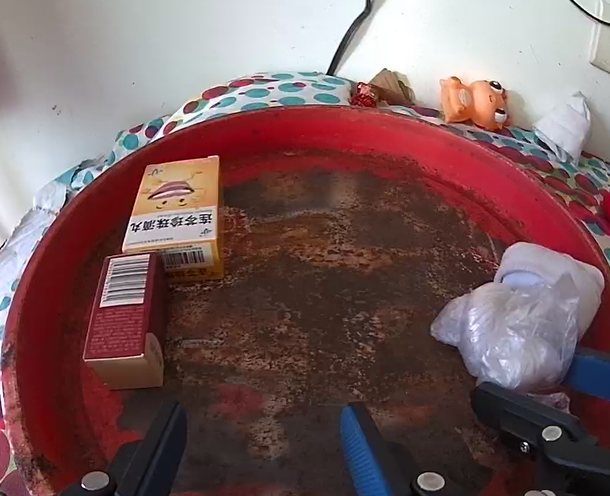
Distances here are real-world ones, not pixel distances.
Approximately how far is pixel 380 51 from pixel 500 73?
0.447 ft

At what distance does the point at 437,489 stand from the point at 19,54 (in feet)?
2.342

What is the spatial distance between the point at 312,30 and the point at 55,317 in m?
0.377

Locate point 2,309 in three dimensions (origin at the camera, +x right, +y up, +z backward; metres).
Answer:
(-0.389, -0.064, -0.361)

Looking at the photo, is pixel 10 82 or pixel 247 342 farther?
pixel 10 82

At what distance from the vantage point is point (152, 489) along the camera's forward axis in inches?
2.65

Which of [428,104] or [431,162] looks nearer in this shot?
[431,162]

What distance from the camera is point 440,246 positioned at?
223mm

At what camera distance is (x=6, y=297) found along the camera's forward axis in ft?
1.238

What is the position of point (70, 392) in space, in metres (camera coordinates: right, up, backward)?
(-0.110, -0.065, -0.141)

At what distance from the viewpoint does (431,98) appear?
1.281ft

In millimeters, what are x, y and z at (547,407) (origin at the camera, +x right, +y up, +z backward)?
(86, -50, -101)

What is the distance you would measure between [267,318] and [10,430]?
0.130 metres

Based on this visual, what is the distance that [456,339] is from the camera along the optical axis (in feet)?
0.498

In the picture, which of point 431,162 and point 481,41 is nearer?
point 431,162

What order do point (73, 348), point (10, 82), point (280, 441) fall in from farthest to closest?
1. point (10, 82)
2. point (73, 348)
3. point (280, 441)

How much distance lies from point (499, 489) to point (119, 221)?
0.858 ft

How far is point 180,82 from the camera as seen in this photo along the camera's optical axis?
0.440 metres

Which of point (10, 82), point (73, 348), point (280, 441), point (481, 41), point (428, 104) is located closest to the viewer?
point (280, 441)

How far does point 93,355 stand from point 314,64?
38.4 centimetres

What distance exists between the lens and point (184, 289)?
194 millimetres

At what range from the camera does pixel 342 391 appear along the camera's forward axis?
0.504ft

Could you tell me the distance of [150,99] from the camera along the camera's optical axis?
46.3 centimetres
